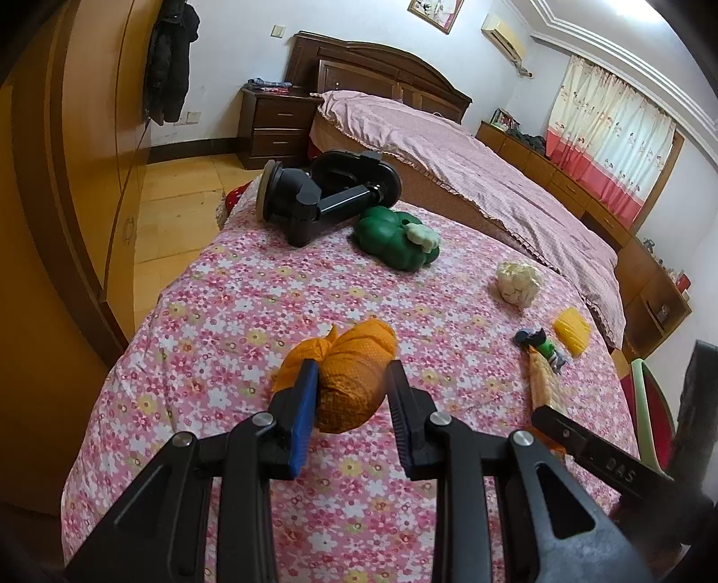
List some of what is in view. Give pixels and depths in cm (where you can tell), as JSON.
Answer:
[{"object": "nightstand", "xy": [274, 126], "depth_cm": 138.2}, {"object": "pink cover", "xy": [471, 166]}, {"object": "black suction mount", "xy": [323, 200]}, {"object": "dark coat", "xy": [168, 58]}]

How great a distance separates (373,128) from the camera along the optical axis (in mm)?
1238

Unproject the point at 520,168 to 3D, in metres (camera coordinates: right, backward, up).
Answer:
(1.944, -2.571, 1.512)

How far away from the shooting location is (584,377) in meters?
0.24

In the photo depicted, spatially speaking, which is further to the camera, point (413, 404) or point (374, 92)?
point (374, 92)

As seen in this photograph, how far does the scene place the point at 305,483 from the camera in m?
0.12

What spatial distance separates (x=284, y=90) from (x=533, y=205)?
5.254ft

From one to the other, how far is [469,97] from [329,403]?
11.107 ft

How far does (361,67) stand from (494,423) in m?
2.31

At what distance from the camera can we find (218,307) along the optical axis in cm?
17.3

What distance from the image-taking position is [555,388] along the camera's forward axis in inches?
7.12

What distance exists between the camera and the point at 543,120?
2.32 metres

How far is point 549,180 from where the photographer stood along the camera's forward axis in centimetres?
233.8

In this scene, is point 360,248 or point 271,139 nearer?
point 360,248

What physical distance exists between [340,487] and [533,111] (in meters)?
4.07

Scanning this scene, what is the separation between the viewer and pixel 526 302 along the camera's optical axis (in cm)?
27.1

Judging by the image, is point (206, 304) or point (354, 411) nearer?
point (354, 411)

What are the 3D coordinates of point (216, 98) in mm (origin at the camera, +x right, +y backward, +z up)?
(-905, -1283, 1294)
